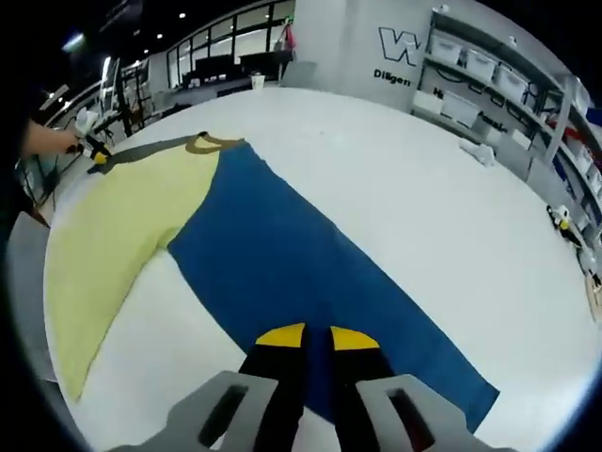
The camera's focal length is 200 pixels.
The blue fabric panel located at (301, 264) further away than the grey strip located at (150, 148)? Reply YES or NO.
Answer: NO.
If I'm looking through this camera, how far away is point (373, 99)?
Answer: That's 193.7 cm.
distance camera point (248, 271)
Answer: Somewhere near 14.4 cm.
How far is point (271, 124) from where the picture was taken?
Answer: The depth is 37.5 cm.
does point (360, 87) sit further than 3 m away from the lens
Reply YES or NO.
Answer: NO.
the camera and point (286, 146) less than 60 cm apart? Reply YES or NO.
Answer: YES.
